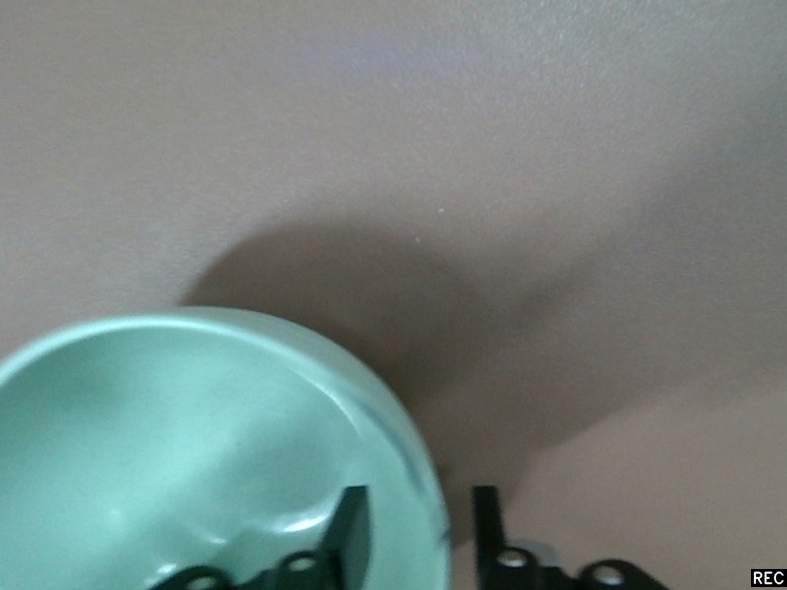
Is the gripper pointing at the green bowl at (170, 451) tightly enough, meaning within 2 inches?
nope
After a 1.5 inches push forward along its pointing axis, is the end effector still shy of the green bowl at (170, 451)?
nope
